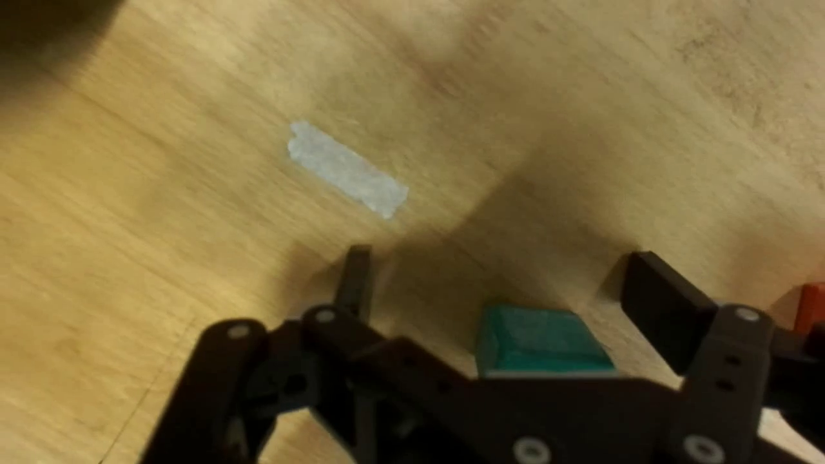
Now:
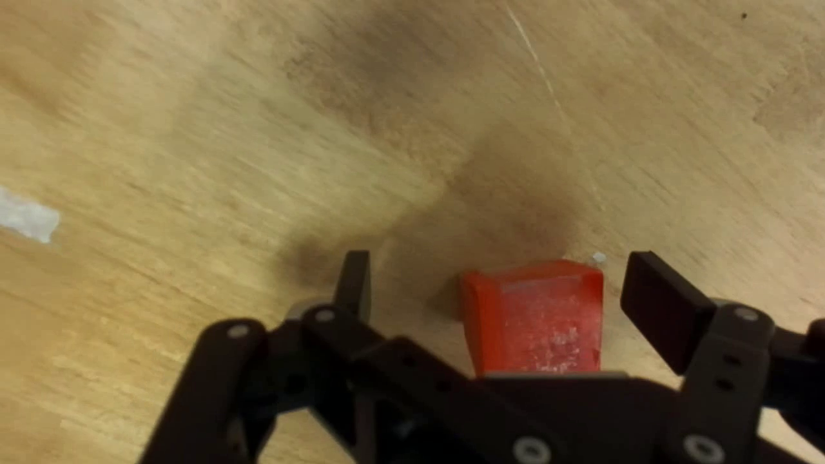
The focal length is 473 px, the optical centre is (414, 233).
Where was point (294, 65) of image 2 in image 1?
[693, 47]
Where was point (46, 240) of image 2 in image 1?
[388, 215]
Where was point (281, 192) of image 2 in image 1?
[640, 182]
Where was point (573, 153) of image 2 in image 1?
out of view
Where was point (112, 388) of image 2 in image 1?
hidden
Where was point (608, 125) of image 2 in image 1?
out of view
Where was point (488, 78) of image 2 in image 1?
out of view
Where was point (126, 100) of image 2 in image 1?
[510, 75]
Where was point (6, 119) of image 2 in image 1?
[385, 87]
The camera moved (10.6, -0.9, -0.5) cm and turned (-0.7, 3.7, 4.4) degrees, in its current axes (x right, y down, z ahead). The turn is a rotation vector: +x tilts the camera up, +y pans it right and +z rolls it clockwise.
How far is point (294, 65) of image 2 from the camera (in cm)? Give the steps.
In image 1: (693, 47)
Lens distortion: small
With the camera's turn undone = (693, 47) rotated by (0.7, -3.7, -4.4) degrees = (640, 28)
Shift in x = 640 - 294 = 346 px
Pixels from centre = 640 - 414 = 226 px
Depth = (focal length · move right - pixels from centre · move ahead) / shift = (473 · 10.6 - 226 · (-0.5)) / 346 = (5013.8 - (-113)) / 346 = 5126.8 / 346 = 14.8 cm
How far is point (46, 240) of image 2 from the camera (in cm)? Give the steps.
In image 1: (388, 215)
Lens distortion: small
With the camera's turn undone = (388, 215) rotated by (0.7, -3.7, -4.4) degrees = (356, 212)
Shift in x = 356 - 46 = 310 px
Pixels from centre = 356 - 414 = -58 px
Depth = (focal length · move right - pixels from centre · move ahead) / shift = (473 · 10.6 - (-58) · (-0.5)) / 310 = (5013.8 - 29) / 310 = 4984.8 / 310 = 16.1 cm
